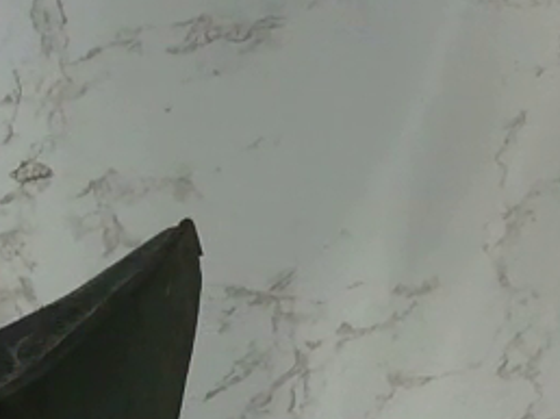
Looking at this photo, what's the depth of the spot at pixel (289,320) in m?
~0.310 metres
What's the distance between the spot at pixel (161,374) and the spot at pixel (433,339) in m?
~0.198 metres
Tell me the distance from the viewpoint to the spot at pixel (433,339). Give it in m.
~0.315 metres
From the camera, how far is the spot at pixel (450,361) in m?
~0.316 metres
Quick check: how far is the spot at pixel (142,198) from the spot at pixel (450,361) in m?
~0.126 metres
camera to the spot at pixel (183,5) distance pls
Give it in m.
~0.296 metres
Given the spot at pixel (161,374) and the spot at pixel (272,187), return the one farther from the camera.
the spot at pixel (272,187)
